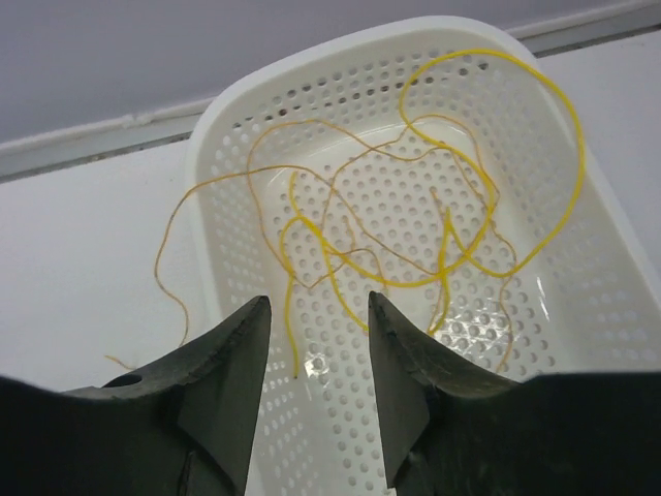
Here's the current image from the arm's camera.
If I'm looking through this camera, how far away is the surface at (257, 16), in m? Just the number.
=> 0.310
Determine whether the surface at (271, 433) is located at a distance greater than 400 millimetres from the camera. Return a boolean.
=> False
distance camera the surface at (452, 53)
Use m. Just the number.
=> 0.280
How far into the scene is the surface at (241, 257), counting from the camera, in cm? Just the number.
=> 29.2
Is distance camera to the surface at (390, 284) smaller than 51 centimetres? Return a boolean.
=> True
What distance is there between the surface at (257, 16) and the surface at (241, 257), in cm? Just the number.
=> 18.6
